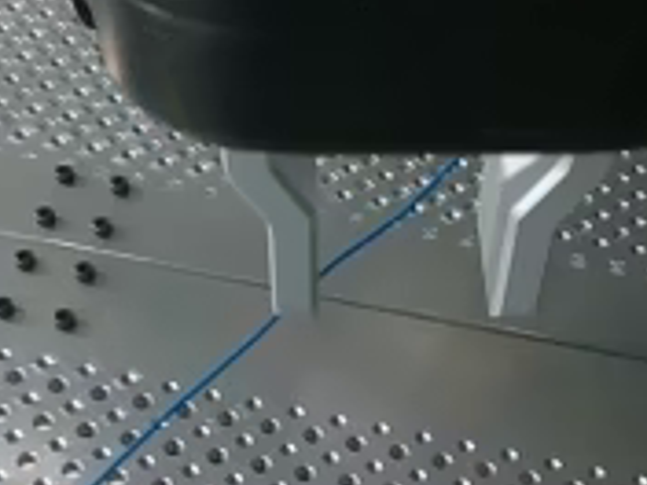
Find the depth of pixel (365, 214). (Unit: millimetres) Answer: ~595mm
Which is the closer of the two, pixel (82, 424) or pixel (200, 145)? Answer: pixel (82, 424)
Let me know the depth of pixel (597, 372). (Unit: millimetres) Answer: ~543mm
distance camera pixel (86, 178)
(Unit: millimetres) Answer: ~593mm
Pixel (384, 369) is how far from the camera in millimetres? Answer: ~533mm
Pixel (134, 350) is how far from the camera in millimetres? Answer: ~527mm
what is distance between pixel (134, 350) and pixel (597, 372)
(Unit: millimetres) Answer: ~223mm
